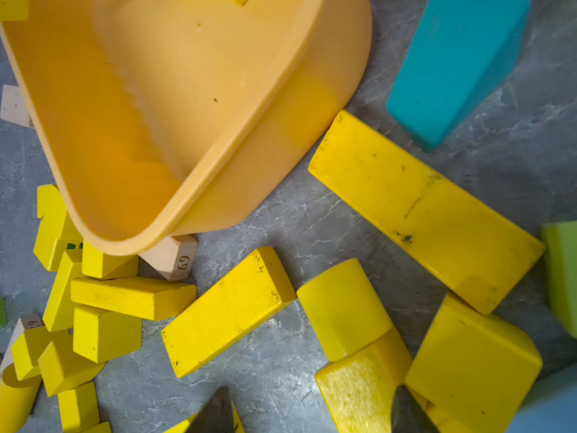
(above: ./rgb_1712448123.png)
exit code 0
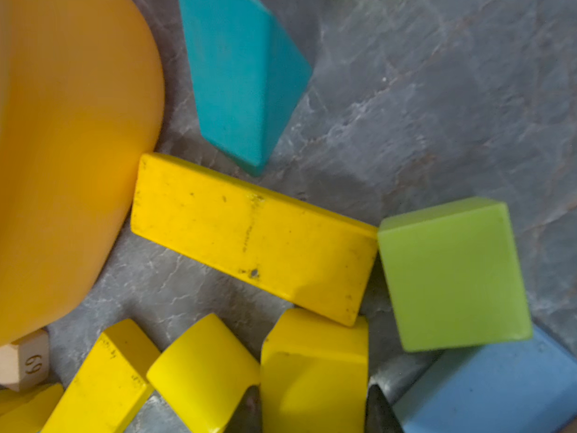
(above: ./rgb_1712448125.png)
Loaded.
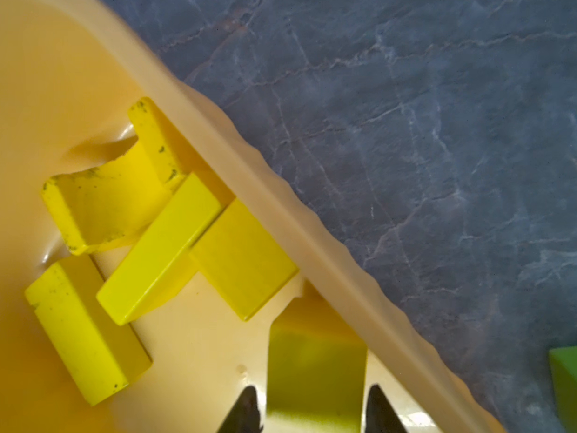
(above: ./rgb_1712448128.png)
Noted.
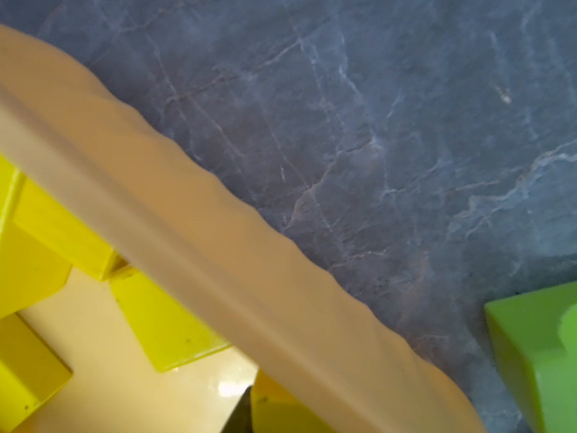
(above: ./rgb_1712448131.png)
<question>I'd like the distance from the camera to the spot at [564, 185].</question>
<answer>0.088 meters.</answer>
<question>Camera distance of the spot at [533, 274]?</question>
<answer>0.095 meters.</answer>
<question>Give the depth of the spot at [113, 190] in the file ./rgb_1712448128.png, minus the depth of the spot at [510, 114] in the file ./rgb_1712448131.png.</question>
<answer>0.034 meters.</answer>
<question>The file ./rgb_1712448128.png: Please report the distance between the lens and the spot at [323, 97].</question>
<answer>0.119 meters.</answer>
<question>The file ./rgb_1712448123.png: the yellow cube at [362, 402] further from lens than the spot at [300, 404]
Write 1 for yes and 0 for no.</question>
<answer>0</answer>
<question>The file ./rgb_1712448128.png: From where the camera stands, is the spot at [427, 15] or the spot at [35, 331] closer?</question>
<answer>The spot at [427, 15].</answer>
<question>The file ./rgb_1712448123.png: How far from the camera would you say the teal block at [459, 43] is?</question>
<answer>0.100 meters.</answer>
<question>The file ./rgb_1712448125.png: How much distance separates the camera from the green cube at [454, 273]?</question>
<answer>0.072 meters.</answer>
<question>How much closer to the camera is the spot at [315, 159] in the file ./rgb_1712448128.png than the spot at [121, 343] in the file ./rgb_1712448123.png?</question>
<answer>0.093 meters.</answer>
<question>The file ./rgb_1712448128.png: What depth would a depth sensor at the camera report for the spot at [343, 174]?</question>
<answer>0.121 meters.</answer>
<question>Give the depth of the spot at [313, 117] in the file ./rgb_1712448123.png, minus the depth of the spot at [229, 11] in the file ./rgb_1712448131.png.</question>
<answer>0.031 meters.</answer>
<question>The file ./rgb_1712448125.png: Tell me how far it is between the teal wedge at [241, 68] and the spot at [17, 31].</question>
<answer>0.047 meters.</answer>
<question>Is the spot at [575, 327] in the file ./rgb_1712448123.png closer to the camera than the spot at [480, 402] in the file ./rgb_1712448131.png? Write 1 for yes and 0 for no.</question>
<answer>1</answer>
